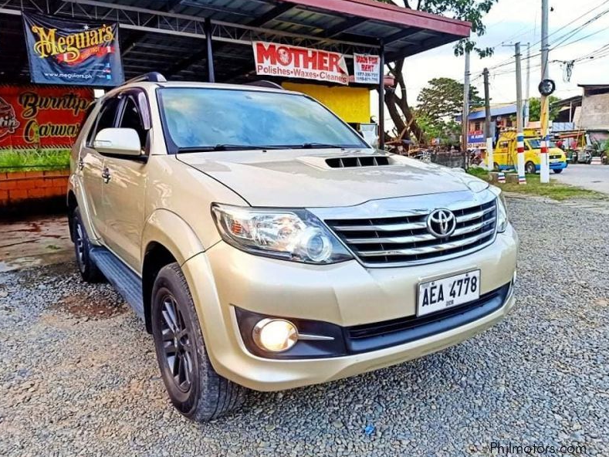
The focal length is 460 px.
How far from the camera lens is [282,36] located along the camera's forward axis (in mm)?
8451

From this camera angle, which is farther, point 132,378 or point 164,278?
point 132,378

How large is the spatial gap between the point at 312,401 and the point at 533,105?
5366cm

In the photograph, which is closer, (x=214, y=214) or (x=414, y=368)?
(x=214, y=214)

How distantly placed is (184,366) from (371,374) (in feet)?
3.31

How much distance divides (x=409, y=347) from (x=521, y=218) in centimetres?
619

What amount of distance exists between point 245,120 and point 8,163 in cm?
887

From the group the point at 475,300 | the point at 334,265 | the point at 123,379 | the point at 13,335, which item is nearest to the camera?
the point at 334,265

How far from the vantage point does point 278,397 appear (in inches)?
89.9

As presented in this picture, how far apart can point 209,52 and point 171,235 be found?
20.2 ft

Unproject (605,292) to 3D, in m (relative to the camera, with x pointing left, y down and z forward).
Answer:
(-2.43, 0.52, 3.70)

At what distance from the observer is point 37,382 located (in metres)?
2.49

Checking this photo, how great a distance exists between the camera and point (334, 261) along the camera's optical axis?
1.72 m

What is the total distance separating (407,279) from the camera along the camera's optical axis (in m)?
1.78

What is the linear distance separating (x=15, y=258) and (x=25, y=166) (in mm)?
5272

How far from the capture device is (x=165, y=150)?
2443 mm

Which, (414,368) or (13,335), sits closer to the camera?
(414,368)

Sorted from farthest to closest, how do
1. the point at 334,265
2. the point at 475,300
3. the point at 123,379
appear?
the point at 123,379
the point at 475,300
the point at 334,265

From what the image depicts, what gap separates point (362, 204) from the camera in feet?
5.96

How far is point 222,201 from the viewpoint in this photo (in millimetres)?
1809

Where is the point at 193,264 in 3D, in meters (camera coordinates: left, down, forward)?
(0.44, 0.14, 1.82)

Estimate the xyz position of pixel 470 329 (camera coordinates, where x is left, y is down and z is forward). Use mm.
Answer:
(-727, 441, 2002)

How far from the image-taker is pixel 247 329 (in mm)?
1684
